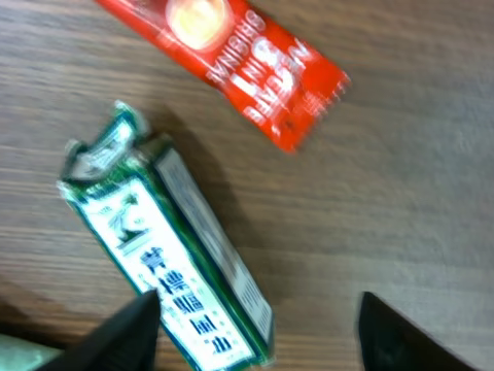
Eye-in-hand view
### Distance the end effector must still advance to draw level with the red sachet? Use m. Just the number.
0.043

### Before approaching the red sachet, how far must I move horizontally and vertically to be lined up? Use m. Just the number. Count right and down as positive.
(0.006, -0.056)

